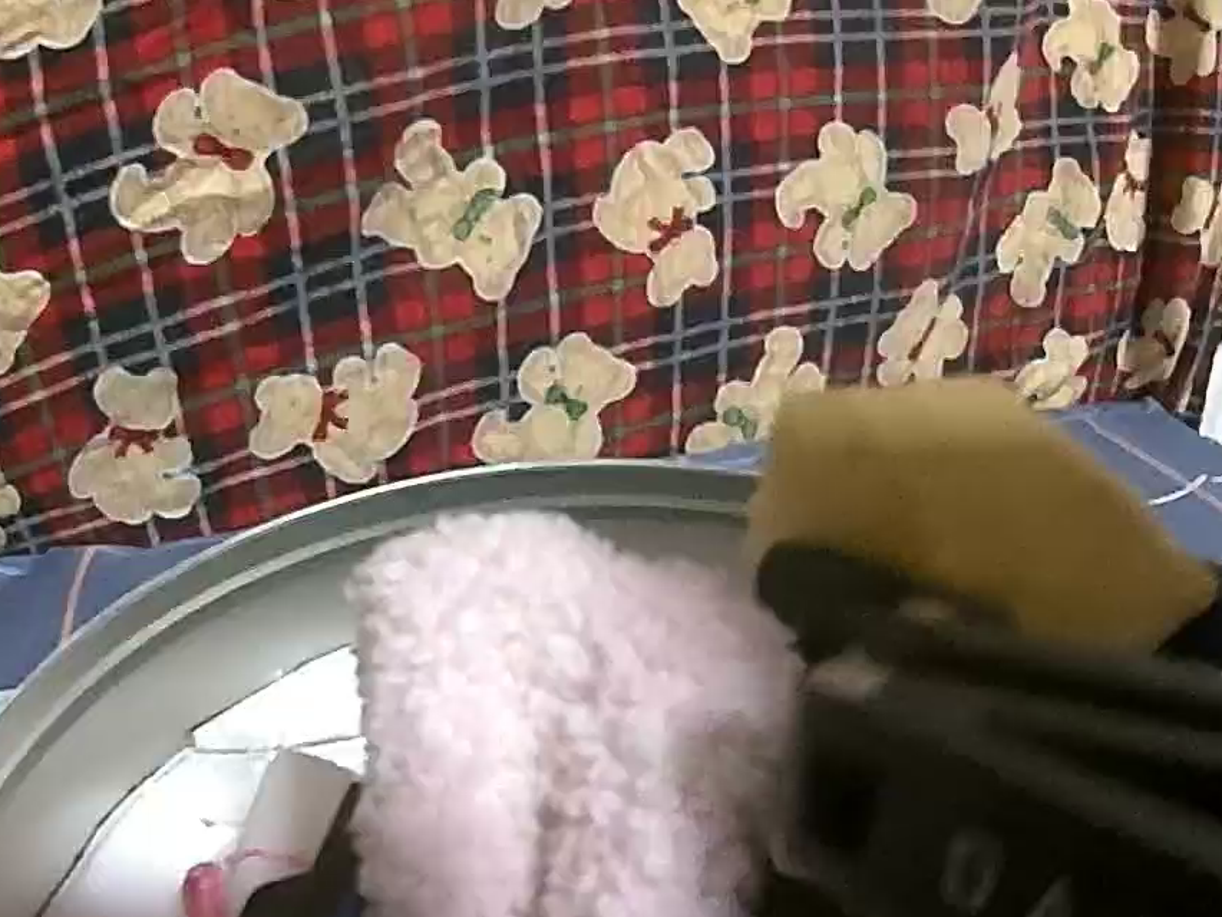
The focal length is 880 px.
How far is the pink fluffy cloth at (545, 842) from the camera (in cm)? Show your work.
True size ≈ 4.7 cm
Endpoints: (357, 843), (762, 841)
Size in pixels = √((762 − 357)² + (843 − 841)²) = 405 px
Depth = focal length × true size / size in pixels = 880 × 4.7 / 405 = 10.2 cm
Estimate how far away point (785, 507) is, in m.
0.135
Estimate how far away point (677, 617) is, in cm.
11.4
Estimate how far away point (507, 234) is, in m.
0.340
